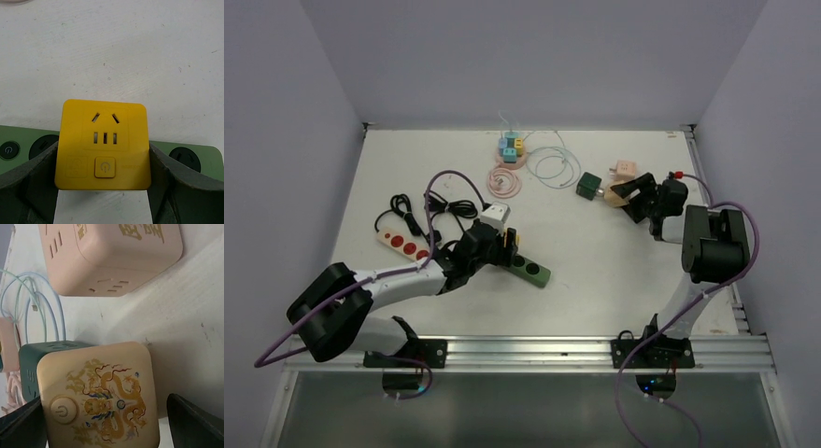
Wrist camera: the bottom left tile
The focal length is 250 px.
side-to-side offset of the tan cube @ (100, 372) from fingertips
Measured sideways from the fingers, the position of the tan cube @ (100, 372) is 0.4 cm left.
